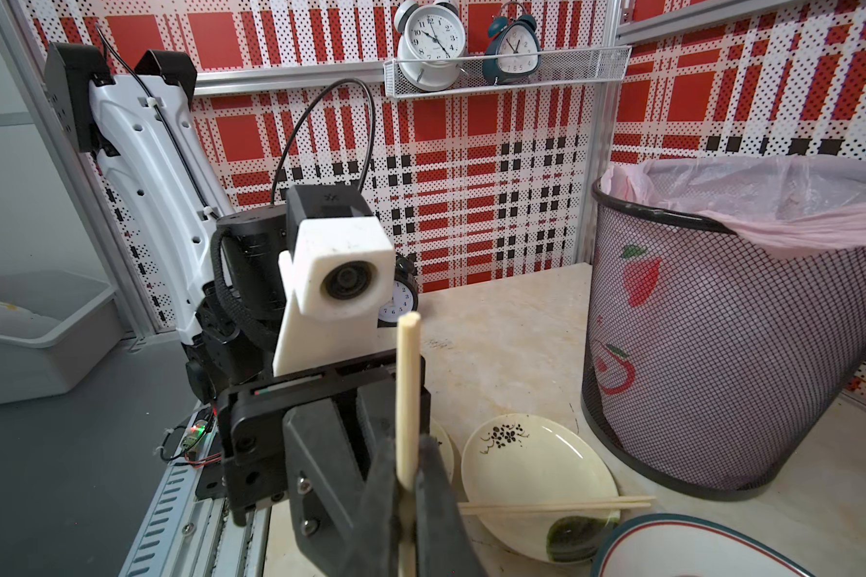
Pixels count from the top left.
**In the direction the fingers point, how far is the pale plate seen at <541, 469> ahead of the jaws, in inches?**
About 7.0 inches.

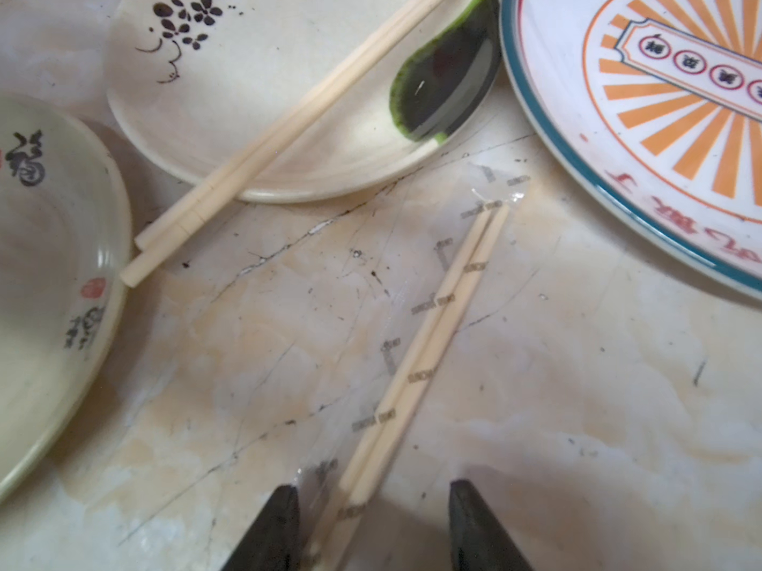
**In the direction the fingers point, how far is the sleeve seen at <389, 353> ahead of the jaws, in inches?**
About 1.4 inches.

